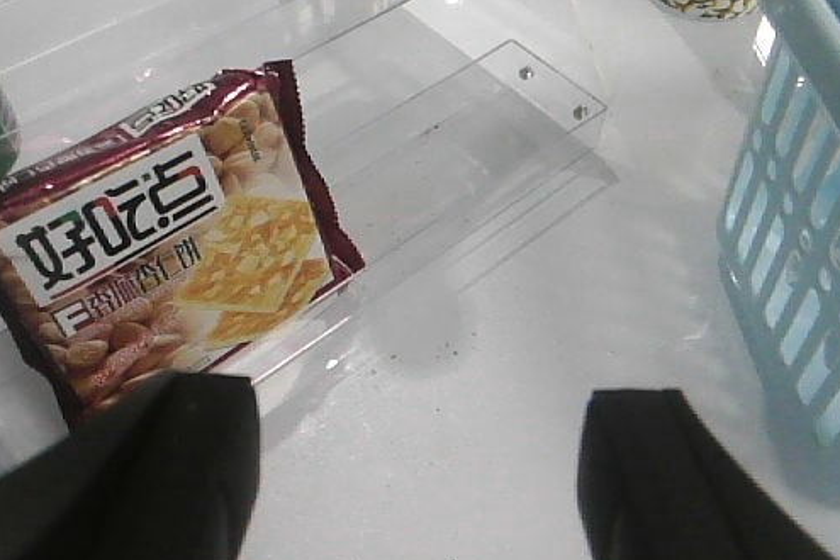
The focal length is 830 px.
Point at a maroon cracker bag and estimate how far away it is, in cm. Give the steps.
Location: (156, 245)
Edges: (8, 322), (314, 168)
Apparent span = √((314 − 8)² + (322 − 168)²) = 343 px
Actual span ≈ 13.4 cm
Distance = focal length × actual span / apparent span = 830 × 13.4 / 343 = 32.4 cm
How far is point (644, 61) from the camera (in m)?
0.54
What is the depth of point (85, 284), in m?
0.31
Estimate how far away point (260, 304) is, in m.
0.37
